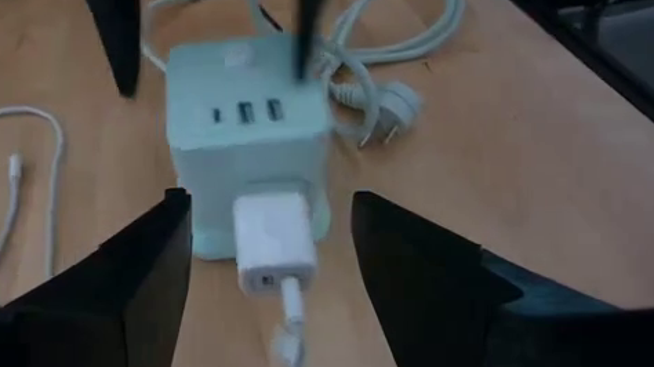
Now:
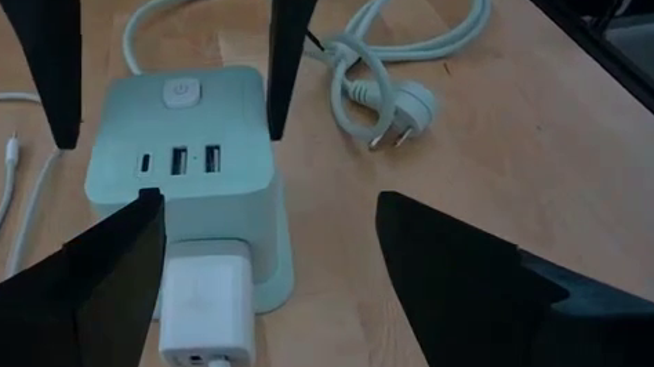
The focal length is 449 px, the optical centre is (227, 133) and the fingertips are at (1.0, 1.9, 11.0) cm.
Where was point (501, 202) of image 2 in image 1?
[482, 192]
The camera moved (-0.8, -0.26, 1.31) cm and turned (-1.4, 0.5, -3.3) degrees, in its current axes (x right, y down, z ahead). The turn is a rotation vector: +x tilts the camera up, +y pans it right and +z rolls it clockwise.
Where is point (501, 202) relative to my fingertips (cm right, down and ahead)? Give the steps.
In image 1: (482, 192)
Lens distortion: small
Corrected for the turn = (482, 192) rotated by (1.4, -0.5, 3.3) degrees = (473, 195)
Shift in x = 473 - 501 = -28 px
Pixels from centre = 473 - 227 = 246 px
Depth = (focal length * move right - pixels from centre * move ahead) / shift = (449 * (-0.8) - 246 * 1.31) / (-28) = (-359.2 - 322.26) / (-28) = -681.46 / (-28) = 24.3 cm
Right of the camera: about 15.0 cm
Down from the camera: about 3.8 cm
From the fingertips = (right, down, depth) - fingertips = (15.0, 3.8, 24.3) - (1.0, 1.9, 11.0) = (14.0, 1.9, 13.3) cm
Between the fingers? no
